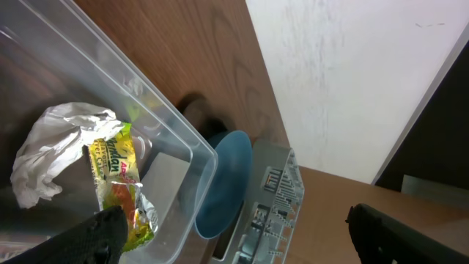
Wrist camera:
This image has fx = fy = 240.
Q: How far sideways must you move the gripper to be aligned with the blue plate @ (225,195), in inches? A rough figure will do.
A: left by 1
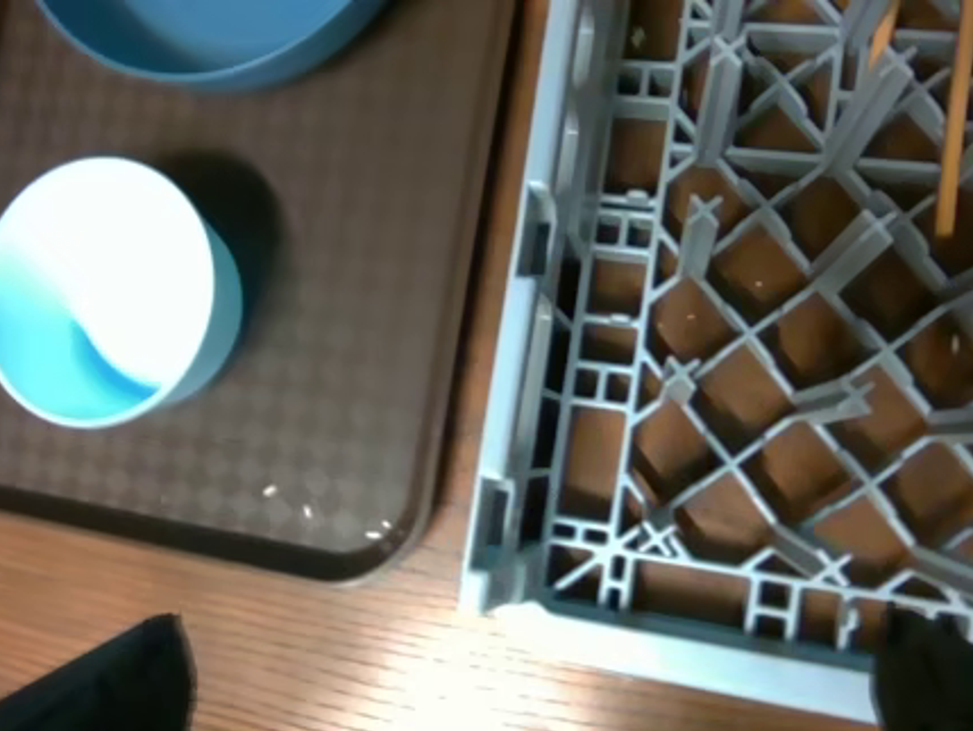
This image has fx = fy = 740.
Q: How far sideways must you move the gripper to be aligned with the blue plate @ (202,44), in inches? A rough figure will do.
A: left by 6
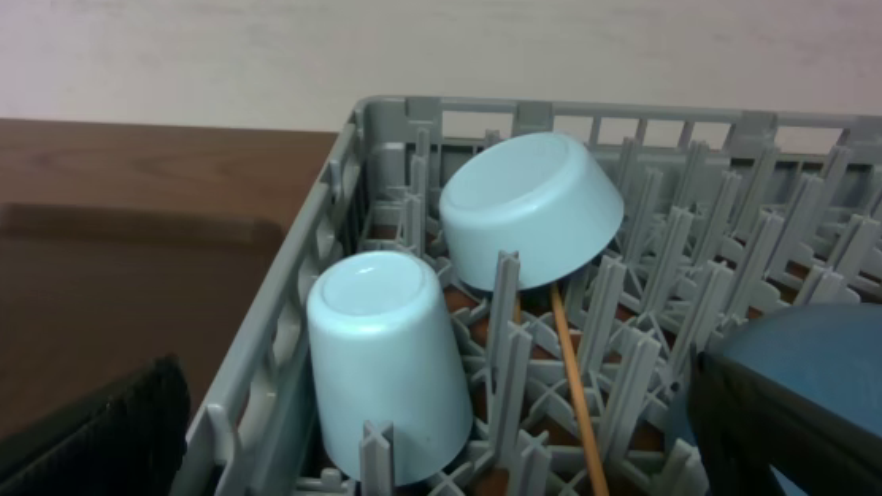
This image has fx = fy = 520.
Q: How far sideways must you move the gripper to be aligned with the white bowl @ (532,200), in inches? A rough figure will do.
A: right by 2
